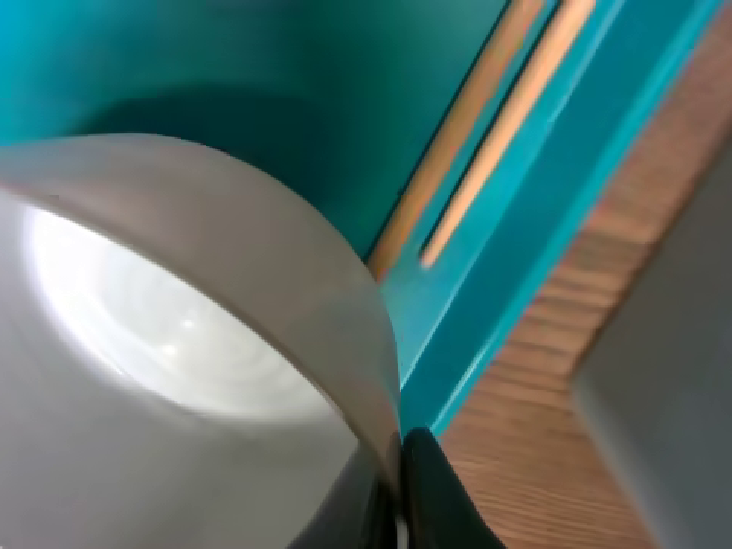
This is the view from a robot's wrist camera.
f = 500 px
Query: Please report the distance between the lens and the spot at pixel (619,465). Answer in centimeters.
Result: 15.2cm.
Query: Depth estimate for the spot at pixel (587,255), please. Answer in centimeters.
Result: Its depth is about 15.7cm.
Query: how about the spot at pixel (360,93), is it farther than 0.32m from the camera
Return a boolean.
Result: false
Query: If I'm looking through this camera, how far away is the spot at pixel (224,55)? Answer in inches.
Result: I'd estimate 5.2in.
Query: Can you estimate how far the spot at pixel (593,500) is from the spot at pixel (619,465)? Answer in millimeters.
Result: About 76mm.
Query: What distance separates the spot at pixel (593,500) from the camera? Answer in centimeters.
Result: Depth: 21.4cm.
